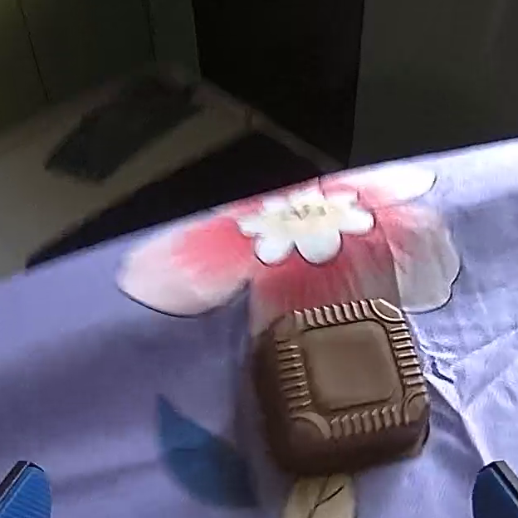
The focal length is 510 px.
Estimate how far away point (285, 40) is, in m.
1.055
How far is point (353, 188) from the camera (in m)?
0.260
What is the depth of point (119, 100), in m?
1.573
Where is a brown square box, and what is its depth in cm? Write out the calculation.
Location: (339, 383)
Edges: (323, 306), (359, 467)
Apparent span = sqrt((359 - 323)**2 + (467 - 306)**2) = 165 px
Actual span ~ 6.6 cm
Depth = focal length * actual span / apparent span = 510 * 6.6 / 165 = 20.4 cm
